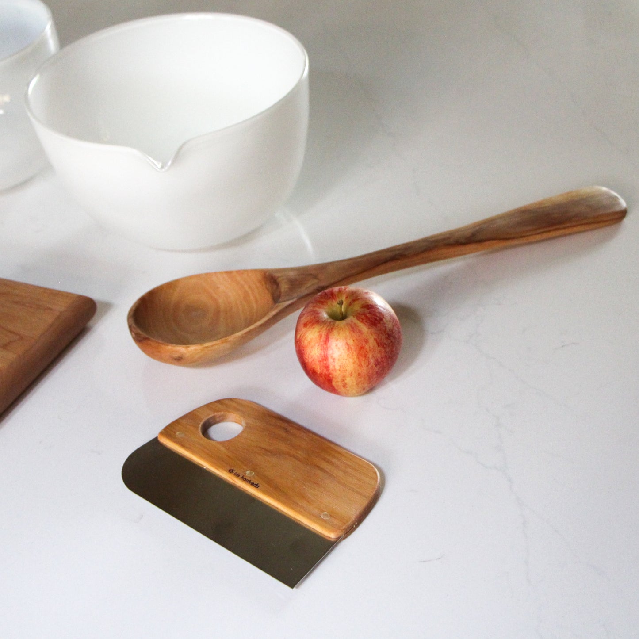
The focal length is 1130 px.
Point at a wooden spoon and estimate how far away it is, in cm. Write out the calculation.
Position in the image: (277, 294)
Edge pixels: (132, 332), (618, 198)
Size in pixels = √((618 - 132)² + (332 - 198)²) = 504 px
Actual size ≈ 34.9 cm
Distance = focal length × actual size / size in pixels = 1130 × 34.9 / 504 = 78.2 cm
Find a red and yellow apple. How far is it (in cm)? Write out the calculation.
Position in the image: (347, 340)
Edge pixels: (341, 393), (354, 287)
Size in pixels = √((354 - 341)² + (393 - 287)²) = 107 px
Actual size ≈ 6.7 cm
Distance = focal length × actual size / size in pixels = 1130 × 6.7 / 107 = 70.8 cm
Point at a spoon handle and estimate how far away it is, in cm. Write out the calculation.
Position in the image: (464, 240)
Edge pixels: (278, 286), (623, 202)
Size in pixels = √((623 - 278)² + (286 - 202)²) = 355 px
Actual size ≈ 25.4 cm
Distance = focal length × actual size / size in pixels = 1130 × 25.4 / 355 = 80.9 cm
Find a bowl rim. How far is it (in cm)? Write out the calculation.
Position in the image: (141, 23)
Edge pixels: (24, 100), (308, 59)
Size in pixels = √((308 - 24)² + (100 - 59)²) = 287 px
Actual size ≈ 21.4 cm
Distance = focal length × actual size / size in pixels = 1130 × 21.4 / 287 = 84.3 cm
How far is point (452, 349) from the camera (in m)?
0.747
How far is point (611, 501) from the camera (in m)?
0.650
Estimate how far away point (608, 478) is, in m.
0.660
